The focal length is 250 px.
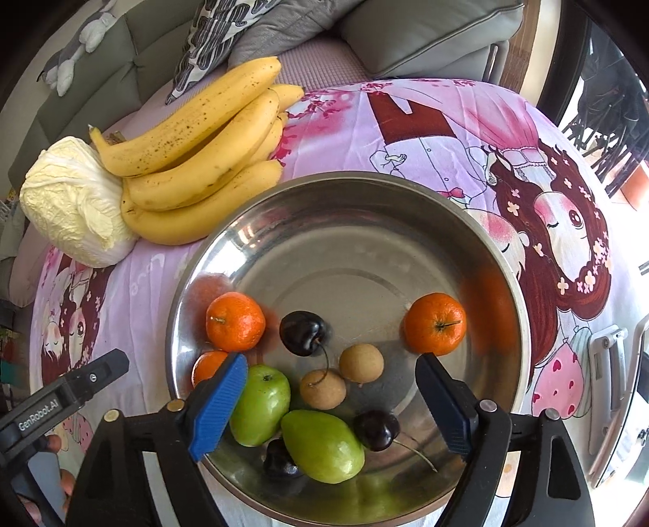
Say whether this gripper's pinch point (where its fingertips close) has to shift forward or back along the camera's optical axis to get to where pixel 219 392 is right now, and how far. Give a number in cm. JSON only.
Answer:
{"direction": "back", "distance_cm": 4.9}

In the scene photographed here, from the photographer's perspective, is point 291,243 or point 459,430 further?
point 291,243

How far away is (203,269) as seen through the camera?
164mm

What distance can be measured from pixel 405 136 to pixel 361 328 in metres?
0.191

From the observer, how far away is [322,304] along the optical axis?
0.170 meters

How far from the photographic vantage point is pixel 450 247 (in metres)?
0.149

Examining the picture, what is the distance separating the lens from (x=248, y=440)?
0.412 ft

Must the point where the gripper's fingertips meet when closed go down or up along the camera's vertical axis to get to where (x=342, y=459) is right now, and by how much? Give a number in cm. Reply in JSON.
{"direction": "down", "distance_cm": 5.5}

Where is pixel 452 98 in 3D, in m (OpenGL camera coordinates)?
(0.156, 0.238, -0.220)

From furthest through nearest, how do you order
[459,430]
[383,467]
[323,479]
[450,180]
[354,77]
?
1. [354,77]
2. [450,180]
3. [383,467]
4. [323,479]
5. [459,430]

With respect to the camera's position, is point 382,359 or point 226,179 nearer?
point 382,359

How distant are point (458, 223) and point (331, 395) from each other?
128mm

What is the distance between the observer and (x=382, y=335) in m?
0.156

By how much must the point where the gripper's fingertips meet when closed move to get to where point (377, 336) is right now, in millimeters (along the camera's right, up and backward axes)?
(30, 4, -27)

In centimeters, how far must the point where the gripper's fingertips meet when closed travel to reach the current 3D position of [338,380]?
1.9

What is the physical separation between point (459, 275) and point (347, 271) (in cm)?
7.8

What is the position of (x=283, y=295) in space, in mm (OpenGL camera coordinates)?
(-32, -7, -176)

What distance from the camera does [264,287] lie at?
0.180m

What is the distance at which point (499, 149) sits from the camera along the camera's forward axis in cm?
18.4

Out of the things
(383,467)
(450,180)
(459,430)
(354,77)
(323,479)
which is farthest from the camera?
(354,77)

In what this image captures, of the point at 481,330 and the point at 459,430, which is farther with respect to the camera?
the point at 481,330

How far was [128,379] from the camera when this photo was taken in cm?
17.4

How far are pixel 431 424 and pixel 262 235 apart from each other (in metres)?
0.177

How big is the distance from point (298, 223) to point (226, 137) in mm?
96

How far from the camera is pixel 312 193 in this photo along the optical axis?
0.546 feet

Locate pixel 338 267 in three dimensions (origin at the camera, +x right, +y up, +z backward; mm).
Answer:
(6, 13, -175)

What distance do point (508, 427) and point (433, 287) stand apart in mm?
114
